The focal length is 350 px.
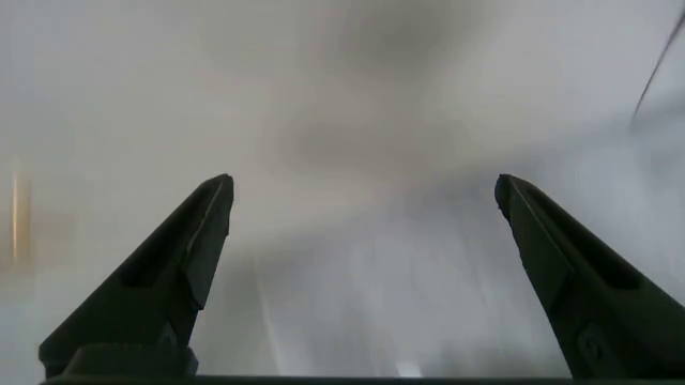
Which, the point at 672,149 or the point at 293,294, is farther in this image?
the point at 293,294

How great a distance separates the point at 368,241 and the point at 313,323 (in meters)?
0.268

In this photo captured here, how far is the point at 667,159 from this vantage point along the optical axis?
1.586ft

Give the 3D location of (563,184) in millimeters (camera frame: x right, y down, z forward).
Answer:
(356, -11, 555)

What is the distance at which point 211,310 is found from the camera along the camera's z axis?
772mm

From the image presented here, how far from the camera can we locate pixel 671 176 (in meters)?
0.480

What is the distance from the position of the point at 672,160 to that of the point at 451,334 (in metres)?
0.434

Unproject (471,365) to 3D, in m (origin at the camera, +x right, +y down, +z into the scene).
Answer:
(0.237, 0.314, 0.629)

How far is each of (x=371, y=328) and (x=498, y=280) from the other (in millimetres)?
290

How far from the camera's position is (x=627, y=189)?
507 mm

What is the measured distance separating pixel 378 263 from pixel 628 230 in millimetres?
427

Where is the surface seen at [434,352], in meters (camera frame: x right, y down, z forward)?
(0.181, 0.309, 0.671)

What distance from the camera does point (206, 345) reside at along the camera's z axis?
745mm

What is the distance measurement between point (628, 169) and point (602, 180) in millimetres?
35

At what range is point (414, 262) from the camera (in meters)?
0.699

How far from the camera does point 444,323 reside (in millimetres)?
661

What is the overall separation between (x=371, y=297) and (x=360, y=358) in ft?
0.469

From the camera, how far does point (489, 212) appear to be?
0.618 m

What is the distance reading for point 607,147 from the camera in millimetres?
523
